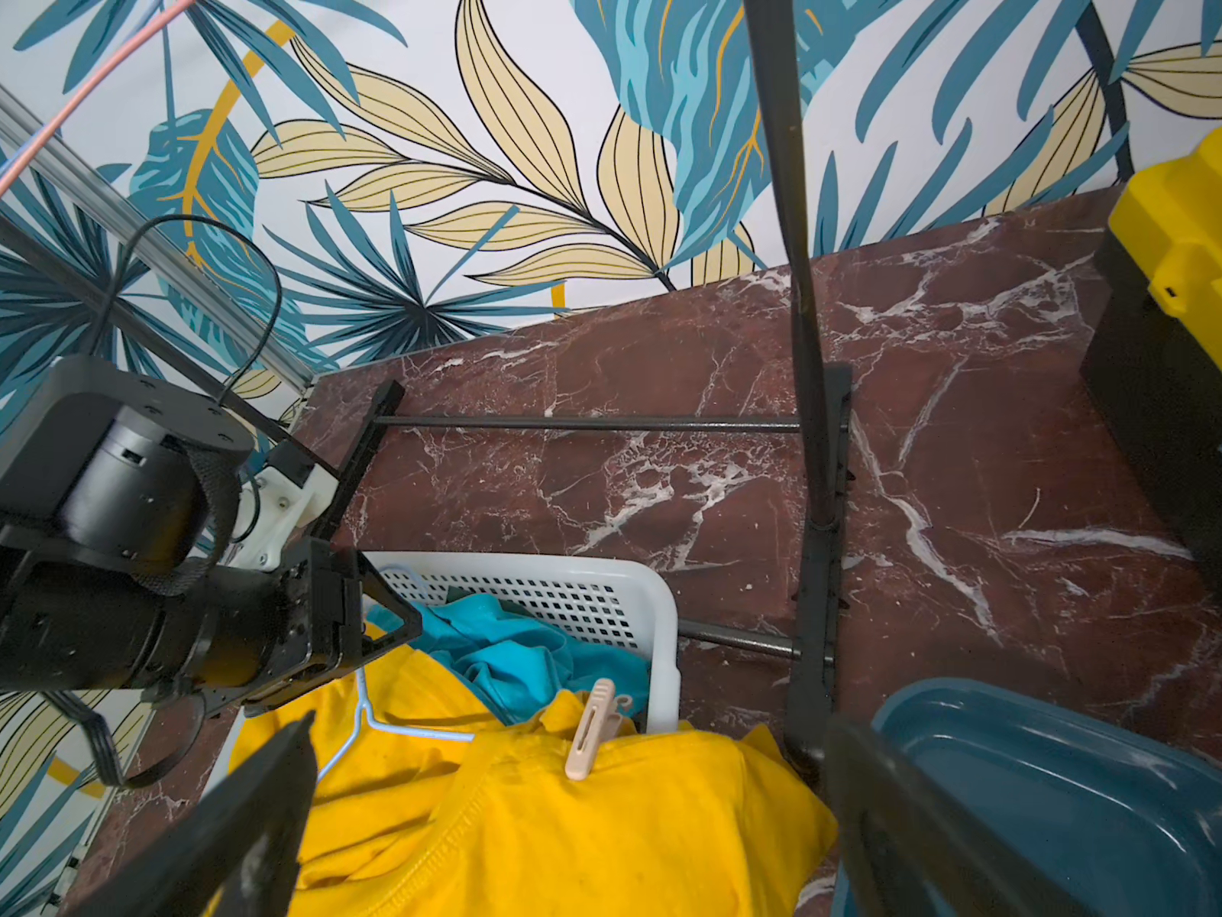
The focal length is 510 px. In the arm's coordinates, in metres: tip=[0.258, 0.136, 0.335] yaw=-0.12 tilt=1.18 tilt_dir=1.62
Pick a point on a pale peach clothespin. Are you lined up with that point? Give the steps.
Pale peach clothespin: pixel (595, 729)
Where the gripper would land if lowered straight down: (738, 844)
Offset right in the image ≈ -0.066 m
Offset up in the image ≈ 0.049 m
Image right, in the arm's axes = (cos(yaw), sin(yaw)) = (cos(-0.12), sin(-0.12)) = (0.993, -0.120)
Image up, in the arm's axes = (-sin(yaw), cos(yaw)) = (0.120, 0.993)
Move = offset right · image right + offset up · image up = -0.066 · (0.993, -0.120) + 0.049 · (0.120, 0.993) = (-0.060, 0.057) m
Target = tip + move = (0.258, 0.136) + (-0.060, 0.057) = (0.198, 0.193) m
Length of the move = √((-0.060)² + 0.057²) = 0.083 m
Lined up (within 0.02 m)? 0.083 ≥ 0.02, so no
